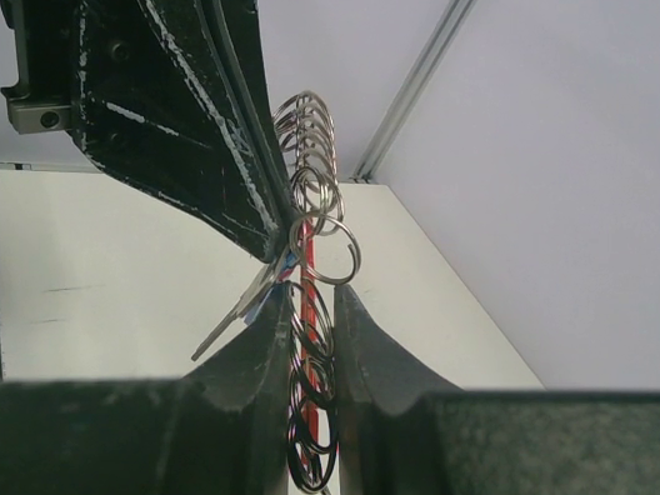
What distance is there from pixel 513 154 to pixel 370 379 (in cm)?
77.8

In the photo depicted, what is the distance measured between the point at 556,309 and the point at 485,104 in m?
0.352

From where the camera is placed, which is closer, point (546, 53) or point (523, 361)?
point (546, 53)

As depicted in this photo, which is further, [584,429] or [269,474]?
[269,474]

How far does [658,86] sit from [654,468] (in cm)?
73.8

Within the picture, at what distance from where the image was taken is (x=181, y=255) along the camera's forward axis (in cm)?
64.0

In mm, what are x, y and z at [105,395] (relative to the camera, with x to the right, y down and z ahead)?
(-16, 10, 33)

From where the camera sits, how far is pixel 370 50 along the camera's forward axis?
2.746ft

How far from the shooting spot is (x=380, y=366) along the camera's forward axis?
86mm

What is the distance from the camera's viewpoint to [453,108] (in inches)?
34.23

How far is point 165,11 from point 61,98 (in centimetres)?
5.7

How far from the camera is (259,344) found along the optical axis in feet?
0.317

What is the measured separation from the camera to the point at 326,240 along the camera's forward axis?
794mm

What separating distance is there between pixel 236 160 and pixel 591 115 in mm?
686

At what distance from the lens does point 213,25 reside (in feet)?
0.466

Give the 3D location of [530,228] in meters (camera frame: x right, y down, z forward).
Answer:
(0.313, -0.030, 0.766)

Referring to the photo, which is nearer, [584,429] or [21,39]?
[584,429]

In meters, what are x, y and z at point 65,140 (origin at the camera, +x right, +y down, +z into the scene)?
(-0.385, -0.155, 0.695)

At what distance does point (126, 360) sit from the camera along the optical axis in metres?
0.503

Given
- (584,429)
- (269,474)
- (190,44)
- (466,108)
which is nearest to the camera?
(584,429)

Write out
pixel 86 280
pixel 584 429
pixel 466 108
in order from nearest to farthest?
pixel 584 429, pixel 86 280, pixel 466 108

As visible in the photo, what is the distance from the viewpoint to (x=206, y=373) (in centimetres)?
8.2

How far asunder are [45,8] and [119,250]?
19.37 inches
